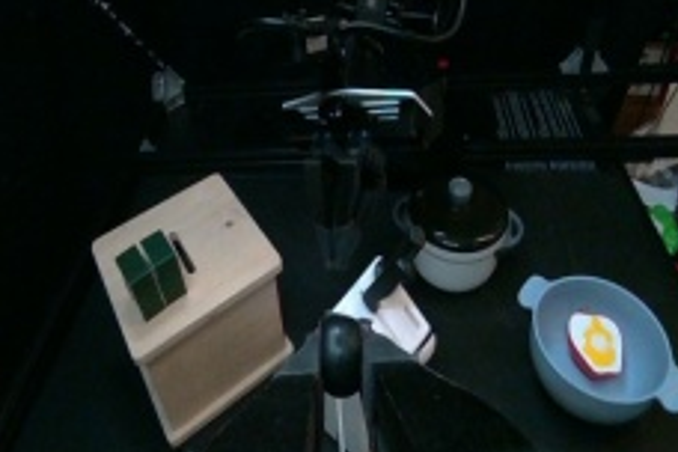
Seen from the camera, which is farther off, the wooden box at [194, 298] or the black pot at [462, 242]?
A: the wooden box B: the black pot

B

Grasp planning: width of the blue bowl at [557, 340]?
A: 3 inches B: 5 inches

B

